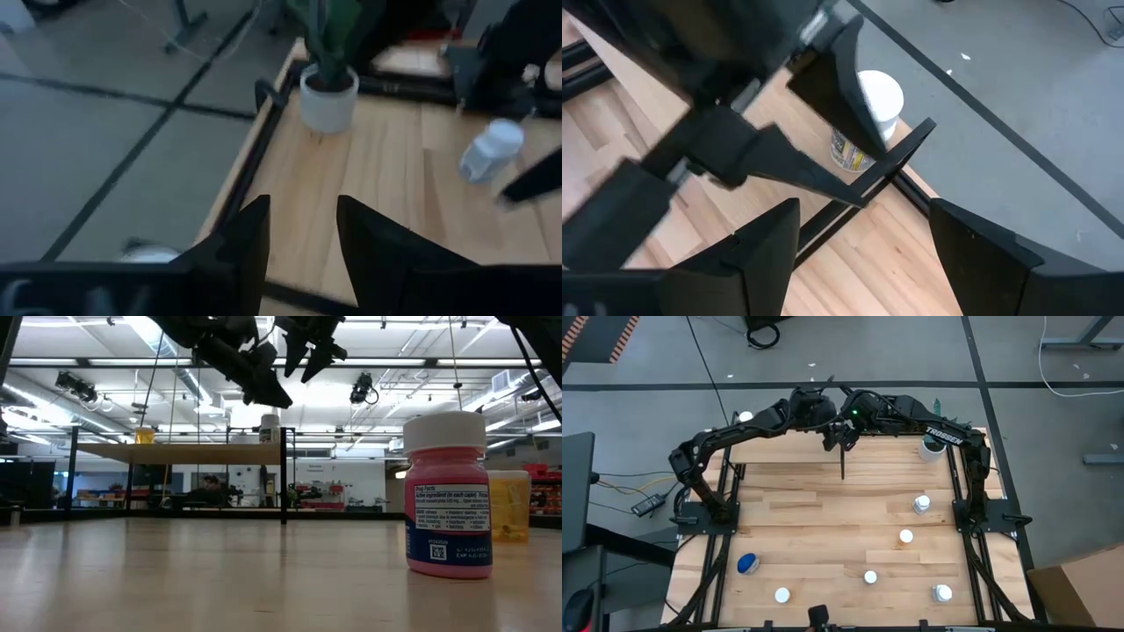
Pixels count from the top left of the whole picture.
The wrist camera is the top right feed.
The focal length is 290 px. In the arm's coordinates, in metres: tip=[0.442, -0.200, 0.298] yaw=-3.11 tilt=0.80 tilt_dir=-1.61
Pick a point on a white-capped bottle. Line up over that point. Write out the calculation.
White-capped bottle: pixel (882, 96)
Where the gripper would land: (833, 269)
Offset right in the image ≈ 0.023 m
Offset up in the image ≈ 0.098 m
Image right, in the arm's axes = (cos(yaw), sin(yaw)) = (cos(-3.11), sin(-3.11)) = (-1.000, -0.032)
Image up, in the arm's axes = (-sin(yaw), cos(yaw)) = (0.032, -1.000)
Move = offset right × image right + offset up × image up = 0.023 × (-1.000, -0.032) + 0.098 × (0.032, -1.000) = (-0.020, -0.099) m
Target = tip + move = (0.442, -0.200) + (-0.020, -0.099) = (0.422, -0.299) m
Length of the move = √((-0.020)² + (-0.099)²) = 0.101 m
Lined up to begin with (within 0.02 m)? 0.101 ≥ 0.02, so no
